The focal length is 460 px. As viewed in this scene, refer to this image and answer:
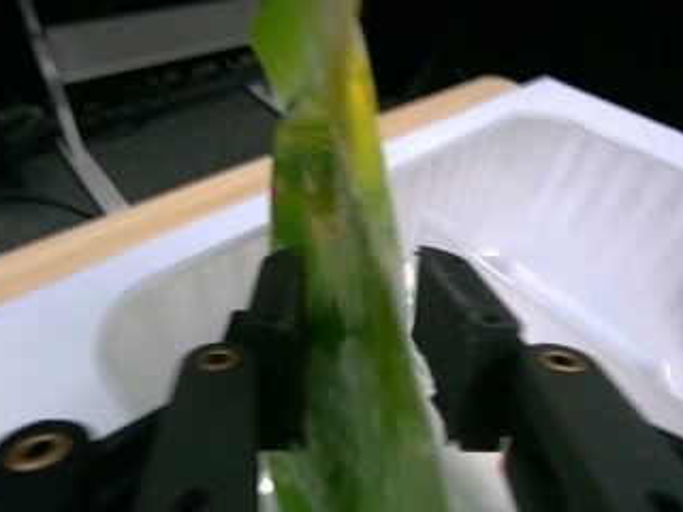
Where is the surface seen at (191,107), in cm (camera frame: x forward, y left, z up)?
(172.9, 57.2, 56.3)

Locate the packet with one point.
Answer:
[338, 244]

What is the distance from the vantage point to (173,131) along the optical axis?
1.611 m

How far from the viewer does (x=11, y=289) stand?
10.00 inches

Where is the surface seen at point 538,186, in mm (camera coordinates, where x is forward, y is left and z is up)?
(264, -110, 39)

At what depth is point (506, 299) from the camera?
0.906 ft

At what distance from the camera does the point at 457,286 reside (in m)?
0.087

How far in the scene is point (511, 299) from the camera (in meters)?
0.277

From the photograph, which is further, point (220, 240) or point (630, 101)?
point (630, 101)

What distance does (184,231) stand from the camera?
11.58 inches

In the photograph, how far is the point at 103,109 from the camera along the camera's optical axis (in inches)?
65.22

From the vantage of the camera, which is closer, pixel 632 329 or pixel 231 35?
pixel 632 329

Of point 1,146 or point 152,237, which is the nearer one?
point 152,237

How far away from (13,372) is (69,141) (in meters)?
1.368

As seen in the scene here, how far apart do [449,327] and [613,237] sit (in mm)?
207

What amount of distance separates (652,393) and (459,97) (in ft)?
1.157

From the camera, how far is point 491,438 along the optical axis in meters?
0.082

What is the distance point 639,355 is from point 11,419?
30.9 cm
